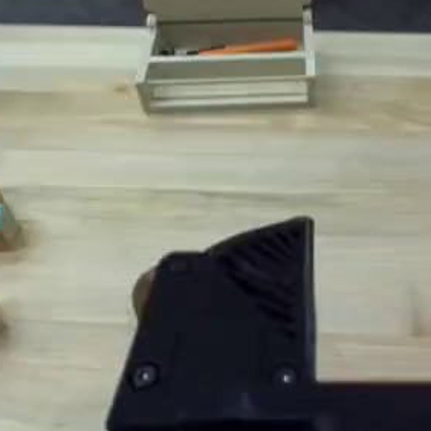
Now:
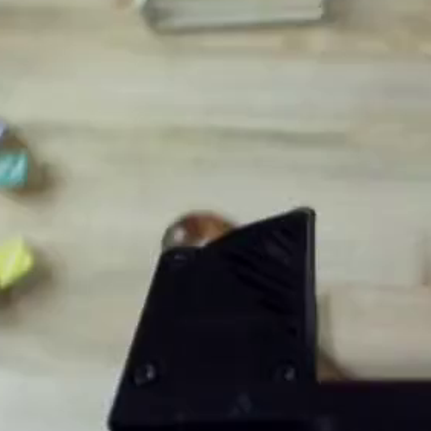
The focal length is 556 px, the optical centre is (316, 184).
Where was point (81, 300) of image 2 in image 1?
[38, 353]
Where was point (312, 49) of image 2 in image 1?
[296, 128]
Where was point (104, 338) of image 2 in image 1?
[58, 393]
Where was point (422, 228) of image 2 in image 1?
[409, 279]
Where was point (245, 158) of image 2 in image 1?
[228, 216]
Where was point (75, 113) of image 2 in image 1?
[60, 178]
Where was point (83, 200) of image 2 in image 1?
[55, 255]
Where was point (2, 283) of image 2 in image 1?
out of view
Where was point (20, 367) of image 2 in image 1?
out of view
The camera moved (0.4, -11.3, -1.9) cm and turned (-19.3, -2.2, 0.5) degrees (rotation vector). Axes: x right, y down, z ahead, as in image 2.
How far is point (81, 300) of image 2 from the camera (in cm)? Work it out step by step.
Same point in image 1: (38, 353)
Lens distortion: small
Corrected for the turn = (38, 353) rotated by (19.3, 2.2, -0.5) degrees = (76, 162)
Disparity in y = 162 - 300 = -138 px
Pixels from centre = 162 - 184 = -22 px
Depth = (focal length * move down - pixels from centre * move ahead) / disparity = (556 * (-11.3) - (-22) * (-1.9)) / (-138) = (-6282.8 - 41.8) / (-138) = -6324.6 / (-138) = 45.8 cm
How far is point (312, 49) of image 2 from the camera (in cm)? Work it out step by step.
Same point in image 1: (296, 128)
Lens distortion: small
Corrected for the turn = (296, 128) rotated by (19.3, 2.2, -0.5) degrees = (315, -76)
Disparity in y = -76 - 49 = -125 px
Pixels from centre = -76 - 184 = -260 px
Depth = (focal length * move down - pixels from centre * move ahead) / disparity = (556 * (-11.3) - (-260) * (-1.9)) / (-125) = (-6282.8 - 494) / (-125) = -6776.8 / (-125) = 54.2 cm
